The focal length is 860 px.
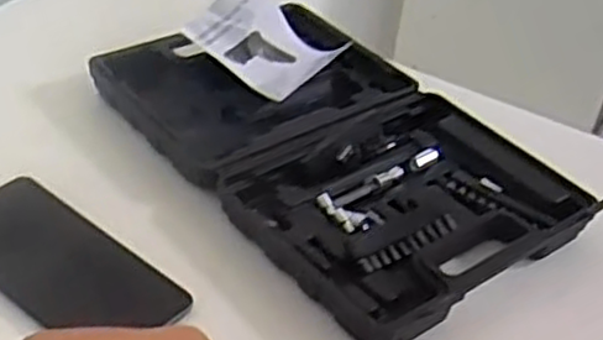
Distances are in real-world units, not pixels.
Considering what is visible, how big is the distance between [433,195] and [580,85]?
947 millimetres

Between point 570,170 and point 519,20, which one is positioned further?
point 519,20

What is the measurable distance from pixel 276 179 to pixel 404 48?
101.2cm

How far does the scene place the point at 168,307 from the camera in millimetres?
509

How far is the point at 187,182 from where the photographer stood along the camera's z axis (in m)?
0.605

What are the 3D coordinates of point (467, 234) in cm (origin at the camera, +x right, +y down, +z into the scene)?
(11.2, 4.3, 57.4)

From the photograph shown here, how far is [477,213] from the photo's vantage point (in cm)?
58.3

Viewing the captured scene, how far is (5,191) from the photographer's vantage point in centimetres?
56.6

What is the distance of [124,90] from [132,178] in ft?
0.251

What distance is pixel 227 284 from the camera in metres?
0.529

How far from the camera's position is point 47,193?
566 mm

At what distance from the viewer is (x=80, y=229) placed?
0.548 meters

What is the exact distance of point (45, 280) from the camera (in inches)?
20.51

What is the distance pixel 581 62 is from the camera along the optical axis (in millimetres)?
1423

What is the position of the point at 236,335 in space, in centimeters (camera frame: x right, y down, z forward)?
(-3.8, 9.7, 50.3)

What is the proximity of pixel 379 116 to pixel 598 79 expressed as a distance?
89.6cm

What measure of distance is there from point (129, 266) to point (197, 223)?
6.3 centimetres

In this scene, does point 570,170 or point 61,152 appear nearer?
point 61,152

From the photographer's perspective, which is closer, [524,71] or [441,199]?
[441,199]

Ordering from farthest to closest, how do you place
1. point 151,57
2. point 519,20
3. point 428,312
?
point 519,20 → point 151,57 → point 428,312

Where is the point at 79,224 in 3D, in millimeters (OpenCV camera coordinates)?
(-143, 35, 551)

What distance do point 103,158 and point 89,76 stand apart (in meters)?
0.093

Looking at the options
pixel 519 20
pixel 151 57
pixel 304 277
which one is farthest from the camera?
pixel 519 20
